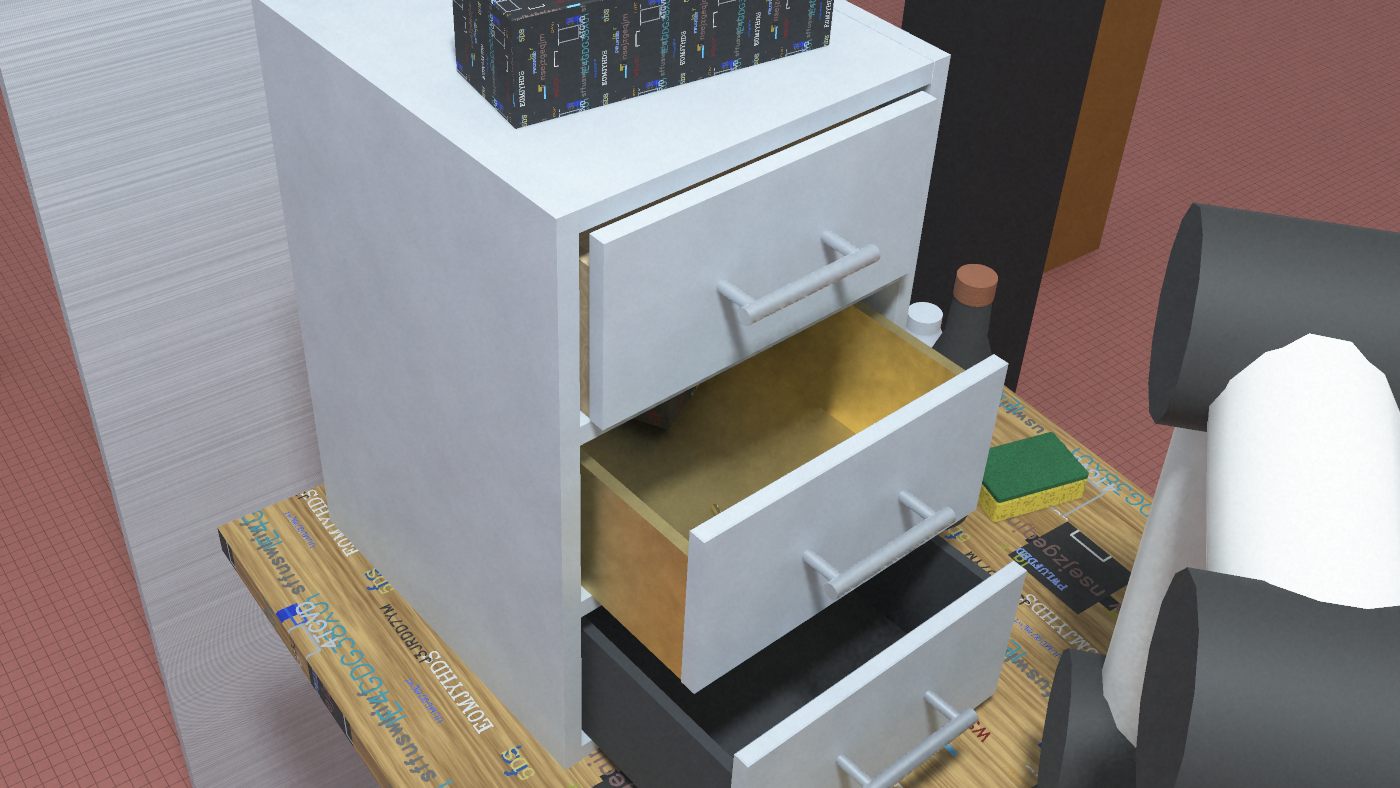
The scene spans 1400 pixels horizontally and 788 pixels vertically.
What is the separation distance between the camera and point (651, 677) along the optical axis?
1.10 metres

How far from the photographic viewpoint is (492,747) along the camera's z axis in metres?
1.07

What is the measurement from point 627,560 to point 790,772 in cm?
16.6

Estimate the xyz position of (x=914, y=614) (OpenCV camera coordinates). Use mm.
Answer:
(156, 160, 1123)

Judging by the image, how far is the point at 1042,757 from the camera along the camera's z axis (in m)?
0.95

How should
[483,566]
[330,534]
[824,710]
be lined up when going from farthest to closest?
[330,534], [483,566], [824,710]

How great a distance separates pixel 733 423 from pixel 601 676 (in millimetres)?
205

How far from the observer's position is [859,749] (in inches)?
38.95

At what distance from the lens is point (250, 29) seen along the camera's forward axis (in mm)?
1338

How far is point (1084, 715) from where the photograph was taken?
2.856ft

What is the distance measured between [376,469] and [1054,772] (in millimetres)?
511

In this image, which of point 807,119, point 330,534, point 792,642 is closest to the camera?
point 807,119

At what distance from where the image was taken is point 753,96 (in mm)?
871

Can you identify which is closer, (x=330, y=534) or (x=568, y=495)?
(x=568, y=495)

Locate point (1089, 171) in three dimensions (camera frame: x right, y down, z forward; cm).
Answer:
(76.6, -43.8, 303.9)

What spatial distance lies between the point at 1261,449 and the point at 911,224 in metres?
0.35

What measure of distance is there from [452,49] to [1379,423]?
53.8cm

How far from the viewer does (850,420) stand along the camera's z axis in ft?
3.57

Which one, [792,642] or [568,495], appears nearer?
[568,495]

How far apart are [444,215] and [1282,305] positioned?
0.44 meters

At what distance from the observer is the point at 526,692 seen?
3.451 ft

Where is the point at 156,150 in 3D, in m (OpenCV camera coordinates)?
(-0.474, -0.212, 1.348)
